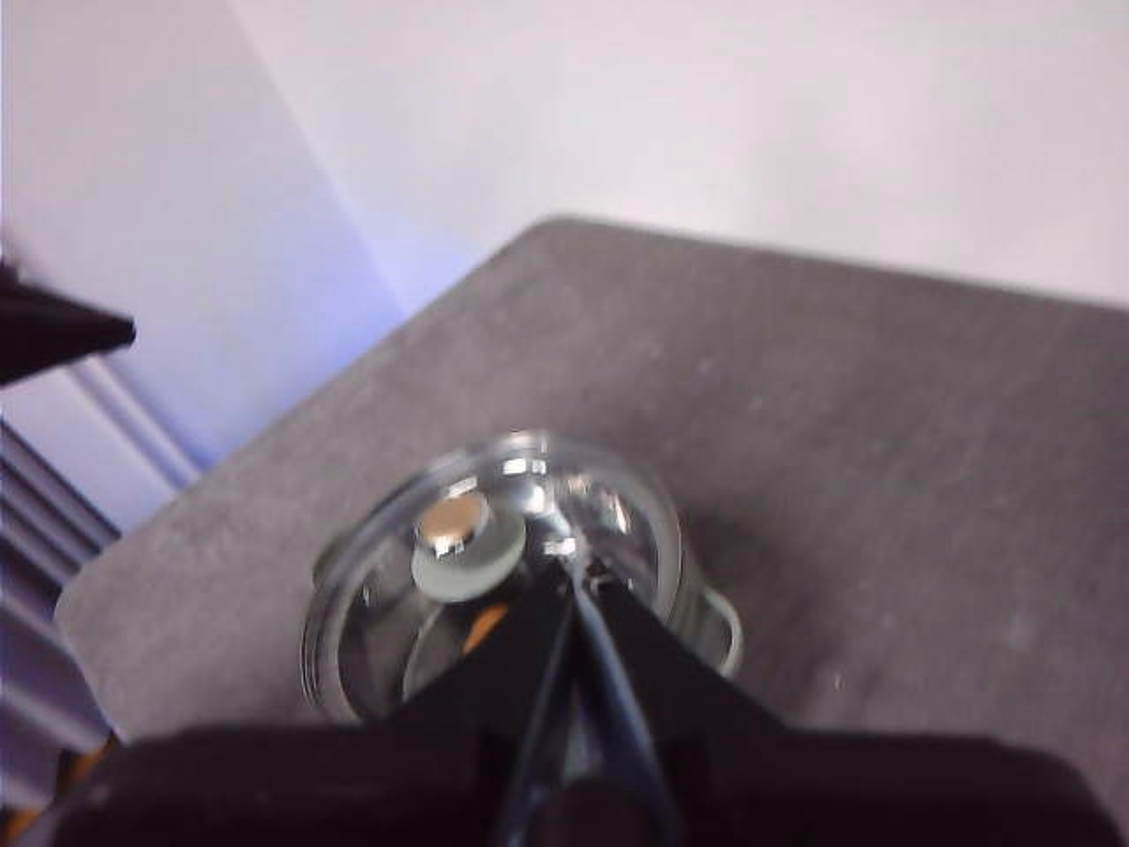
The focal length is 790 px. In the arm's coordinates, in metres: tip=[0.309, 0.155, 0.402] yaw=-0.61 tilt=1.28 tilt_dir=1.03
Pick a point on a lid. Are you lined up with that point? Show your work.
Lid: at (429, 572)
Going straight down, the gripper lands: below the image
Offset right in the image ≈ -0.136 m
Offset up in the image ≈ 0.208 m
Image right, in the arm's axes = (cos(yaw), sin(yaw)) = (cos(-0.61), sin(-0.61)) = (0.820, -0.573)
Image up, in the arm's axes = (-sin(yaw), cos(yaw)) = (0.573, 0.820)
Move = offset right · image right + offset up · image up = -0.136 · (0.820, -0.573) + 0.208 · (0.573, 0.820) = (0.008, 0.248) m
Goal = tip + move = (0.309, 0.155) + (0.008, 0.248) = (0.317, 0.403) m
Length of the move = √(0.008² + 0.248²) = 0.248 m
Lined up (within 0.02 m)? 0.248 ≥ 0.02, so no
